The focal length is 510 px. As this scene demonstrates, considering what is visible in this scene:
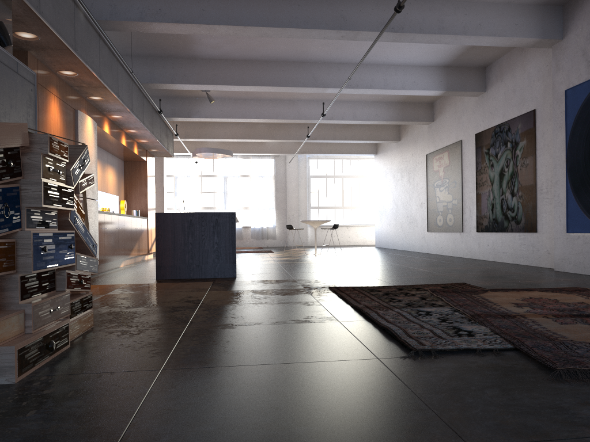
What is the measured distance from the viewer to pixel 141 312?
14.2 feet

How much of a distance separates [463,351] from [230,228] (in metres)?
5.16

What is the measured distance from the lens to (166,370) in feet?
8.21

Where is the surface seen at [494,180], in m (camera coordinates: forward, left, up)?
(10.17, -3.55, 1.03)

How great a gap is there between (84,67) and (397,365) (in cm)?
560

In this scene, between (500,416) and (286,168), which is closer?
(500,416)

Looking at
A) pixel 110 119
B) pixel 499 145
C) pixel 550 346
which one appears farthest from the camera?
pixel 499 145

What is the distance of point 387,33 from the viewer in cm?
725

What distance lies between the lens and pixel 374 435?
1.68 meters

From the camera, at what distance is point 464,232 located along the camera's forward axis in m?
11.6

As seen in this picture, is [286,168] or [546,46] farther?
[286,168]

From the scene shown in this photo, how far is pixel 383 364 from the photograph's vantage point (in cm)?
258

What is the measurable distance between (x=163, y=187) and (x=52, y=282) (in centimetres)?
1536

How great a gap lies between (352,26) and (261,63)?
10.3 ft

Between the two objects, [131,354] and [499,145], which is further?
[499,145]

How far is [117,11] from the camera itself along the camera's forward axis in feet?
22.0

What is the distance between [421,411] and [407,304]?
2600mm

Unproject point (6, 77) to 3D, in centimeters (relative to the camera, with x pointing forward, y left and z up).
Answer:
(406, 247, 123)

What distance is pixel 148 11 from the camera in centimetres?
676

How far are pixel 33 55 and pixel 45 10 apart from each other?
1094 mm

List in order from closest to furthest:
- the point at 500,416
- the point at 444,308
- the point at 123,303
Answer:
the point at 500,416
the point at 444,308
the point at 123,303

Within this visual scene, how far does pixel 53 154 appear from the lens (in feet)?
9.57

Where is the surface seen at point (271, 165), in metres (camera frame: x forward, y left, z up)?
(21.36, 1.89, 2.79)
